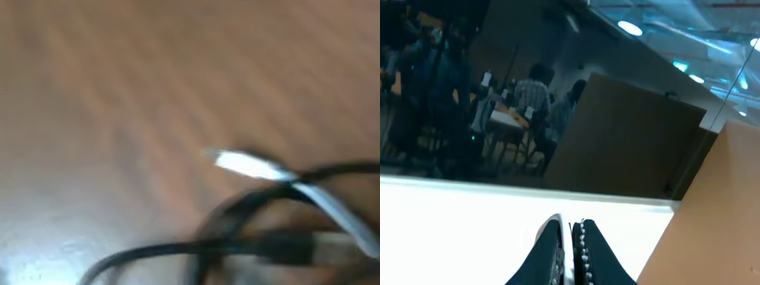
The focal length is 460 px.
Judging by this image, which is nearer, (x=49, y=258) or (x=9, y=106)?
(x=49, y=258)

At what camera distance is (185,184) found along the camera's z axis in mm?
201

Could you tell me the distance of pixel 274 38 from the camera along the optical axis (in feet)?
0.690

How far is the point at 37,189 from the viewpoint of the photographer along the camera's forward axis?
211mm

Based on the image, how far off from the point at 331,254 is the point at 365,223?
0.017 meters

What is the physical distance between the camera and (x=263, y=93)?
0.672ft

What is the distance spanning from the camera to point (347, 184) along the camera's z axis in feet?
0.627

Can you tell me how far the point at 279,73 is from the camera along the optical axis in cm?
20.6

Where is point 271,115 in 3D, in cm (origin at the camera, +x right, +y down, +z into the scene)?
(3.3, -1.1, 20.2)

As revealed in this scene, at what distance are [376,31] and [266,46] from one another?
1.69 inches

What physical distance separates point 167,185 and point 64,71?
7.9cm

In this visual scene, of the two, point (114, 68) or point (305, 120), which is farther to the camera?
point (114, 68)

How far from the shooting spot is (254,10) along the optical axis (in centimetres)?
21.5

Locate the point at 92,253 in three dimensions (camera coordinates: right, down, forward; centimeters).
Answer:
(-4.3, 4.9, 19.9)

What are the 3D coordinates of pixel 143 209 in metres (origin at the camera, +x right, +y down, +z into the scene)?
(-0.021, 0.029, 0.201)

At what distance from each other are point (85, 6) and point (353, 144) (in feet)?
0.463

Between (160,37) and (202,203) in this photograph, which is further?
(160,37)

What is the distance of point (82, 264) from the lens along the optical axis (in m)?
0.199

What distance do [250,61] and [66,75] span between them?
0.088 metres

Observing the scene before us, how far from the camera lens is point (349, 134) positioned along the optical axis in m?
0.196
